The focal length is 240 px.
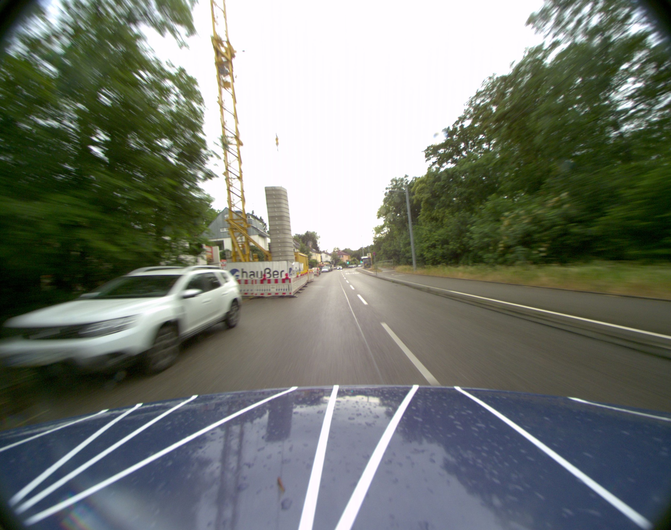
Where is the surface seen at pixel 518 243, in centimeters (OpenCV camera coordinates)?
(885, -116, 1146)

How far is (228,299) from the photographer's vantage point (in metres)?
6.05

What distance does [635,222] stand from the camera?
312 inches

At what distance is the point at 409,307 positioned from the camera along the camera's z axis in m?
8.54

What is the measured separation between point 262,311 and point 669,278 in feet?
37.7

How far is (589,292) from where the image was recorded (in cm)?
716

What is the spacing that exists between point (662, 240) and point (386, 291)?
395 inches

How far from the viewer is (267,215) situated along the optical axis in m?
14.7

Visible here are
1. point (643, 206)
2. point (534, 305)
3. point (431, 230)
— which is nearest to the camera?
point (534, 305)

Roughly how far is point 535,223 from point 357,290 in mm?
9379

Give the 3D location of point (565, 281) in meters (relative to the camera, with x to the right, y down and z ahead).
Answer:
(7.97, 0.47, 8.21)

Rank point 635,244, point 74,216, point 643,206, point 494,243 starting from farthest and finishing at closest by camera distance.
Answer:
point 494,243
point 635,244
point 643,206
point 74,216

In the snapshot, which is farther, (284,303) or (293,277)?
(293,277)

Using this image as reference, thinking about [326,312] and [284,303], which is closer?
[326,312]

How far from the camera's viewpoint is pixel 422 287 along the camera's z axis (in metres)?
13.2

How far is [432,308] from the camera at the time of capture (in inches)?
323

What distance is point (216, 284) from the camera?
5.70 meters

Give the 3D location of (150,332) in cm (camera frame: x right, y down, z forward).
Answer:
(-272, 95, 343)

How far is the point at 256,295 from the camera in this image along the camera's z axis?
40.8 ft

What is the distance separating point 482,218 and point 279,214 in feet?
47.9

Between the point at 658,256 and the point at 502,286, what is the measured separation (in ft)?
14.1

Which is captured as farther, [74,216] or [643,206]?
[643,206]

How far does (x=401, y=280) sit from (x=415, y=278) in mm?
1233
